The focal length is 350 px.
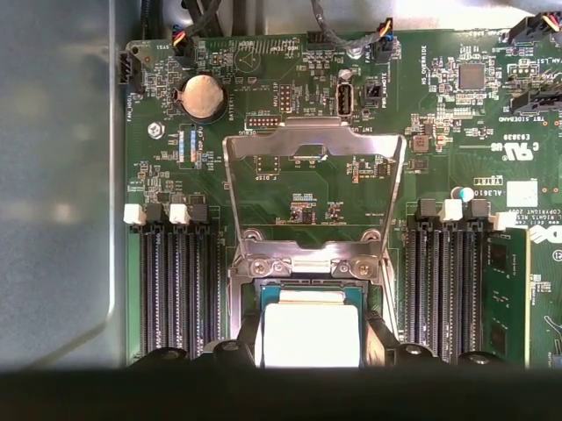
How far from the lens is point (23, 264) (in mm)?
111

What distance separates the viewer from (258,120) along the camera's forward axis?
0.533 feet

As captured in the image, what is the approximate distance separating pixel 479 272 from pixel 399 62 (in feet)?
0.332

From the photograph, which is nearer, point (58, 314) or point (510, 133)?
point (58, 314)

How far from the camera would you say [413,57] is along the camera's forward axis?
15.7cm

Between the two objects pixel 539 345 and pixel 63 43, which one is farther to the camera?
pixel 539 345

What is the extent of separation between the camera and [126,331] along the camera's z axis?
16.7cm

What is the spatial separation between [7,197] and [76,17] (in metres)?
0.080

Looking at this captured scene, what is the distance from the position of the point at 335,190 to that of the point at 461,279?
0.068 m

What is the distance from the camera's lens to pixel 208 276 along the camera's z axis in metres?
0.163

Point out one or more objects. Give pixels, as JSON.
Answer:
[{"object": "cover", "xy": [369, 145]}]

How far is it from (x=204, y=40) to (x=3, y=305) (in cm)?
13.4

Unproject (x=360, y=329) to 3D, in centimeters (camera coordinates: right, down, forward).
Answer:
(4.2, 6.2, 18.6)

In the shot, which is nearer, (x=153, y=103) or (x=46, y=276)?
(x=46, y=276)

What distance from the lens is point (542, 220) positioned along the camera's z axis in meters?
0.154

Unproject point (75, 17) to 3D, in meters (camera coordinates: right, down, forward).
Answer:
(-0.081, -0.078, 0.135)

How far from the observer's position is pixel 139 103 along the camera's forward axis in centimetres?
16.7

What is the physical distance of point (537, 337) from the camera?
6.11 inches
